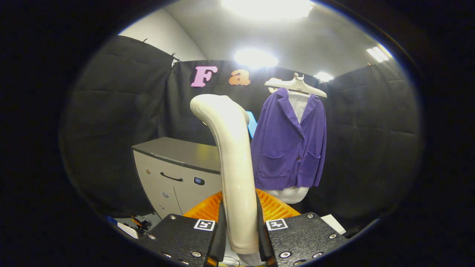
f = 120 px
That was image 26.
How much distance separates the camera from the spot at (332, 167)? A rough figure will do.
Approximately 28in
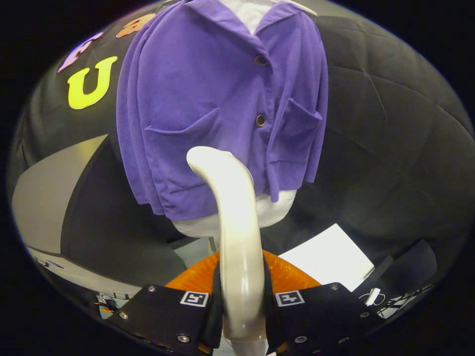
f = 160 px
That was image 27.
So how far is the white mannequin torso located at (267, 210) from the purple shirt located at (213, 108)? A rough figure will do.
Approximately 11in
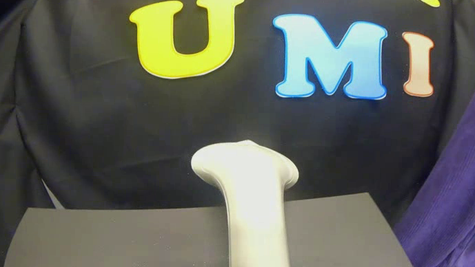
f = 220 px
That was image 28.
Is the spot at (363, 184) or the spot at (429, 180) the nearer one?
The spot at (429, 180)
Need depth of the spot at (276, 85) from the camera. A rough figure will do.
Approximately 23in
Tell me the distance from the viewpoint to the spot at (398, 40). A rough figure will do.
Approximately 20in
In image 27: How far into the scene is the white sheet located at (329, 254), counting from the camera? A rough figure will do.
Approximately 19in
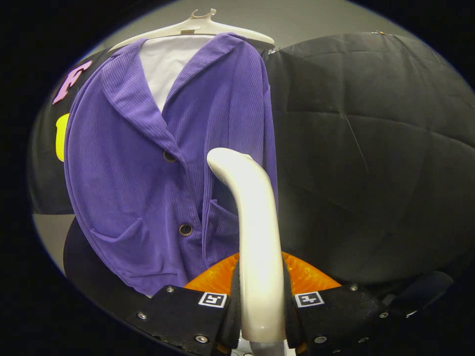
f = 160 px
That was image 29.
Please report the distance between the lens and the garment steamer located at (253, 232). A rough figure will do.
Approximately 4in
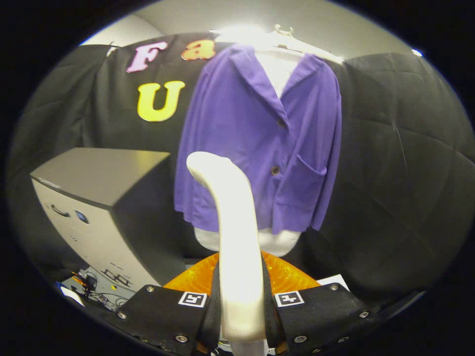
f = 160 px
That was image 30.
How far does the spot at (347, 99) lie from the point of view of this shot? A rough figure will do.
Approximately 22in
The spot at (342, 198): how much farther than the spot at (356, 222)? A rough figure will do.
Approximately 5in
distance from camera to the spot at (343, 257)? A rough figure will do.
Approximately 21in
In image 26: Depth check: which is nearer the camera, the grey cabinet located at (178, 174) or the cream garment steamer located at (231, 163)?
The cream garment steamer
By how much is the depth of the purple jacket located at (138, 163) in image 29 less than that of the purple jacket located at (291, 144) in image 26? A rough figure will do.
10in
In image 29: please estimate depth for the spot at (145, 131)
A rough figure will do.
Approximately 6in
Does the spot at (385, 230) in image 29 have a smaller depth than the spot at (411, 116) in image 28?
Yes
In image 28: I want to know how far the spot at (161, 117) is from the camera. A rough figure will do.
Approximately 23in
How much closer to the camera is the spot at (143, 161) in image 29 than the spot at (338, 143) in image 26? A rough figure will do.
20in
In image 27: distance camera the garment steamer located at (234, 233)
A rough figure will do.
Approximately 4in
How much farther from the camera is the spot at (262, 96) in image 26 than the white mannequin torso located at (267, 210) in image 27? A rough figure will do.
25in
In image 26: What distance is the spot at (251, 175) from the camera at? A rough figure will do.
Approximately 4in
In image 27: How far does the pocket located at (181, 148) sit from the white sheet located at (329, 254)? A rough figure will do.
Approximately 26in
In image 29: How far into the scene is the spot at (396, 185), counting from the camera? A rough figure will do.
Approximately 12in
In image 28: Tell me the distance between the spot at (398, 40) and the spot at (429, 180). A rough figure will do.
Approximately 23in
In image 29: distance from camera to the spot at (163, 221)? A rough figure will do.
Approximately 8in
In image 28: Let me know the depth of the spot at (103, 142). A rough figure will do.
Approximately 23in
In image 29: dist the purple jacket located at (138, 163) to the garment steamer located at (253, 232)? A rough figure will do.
Approximately 7in
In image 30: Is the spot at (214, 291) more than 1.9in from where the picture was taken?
Yes
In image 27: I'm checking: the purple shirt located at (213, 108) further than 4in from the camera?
Yes
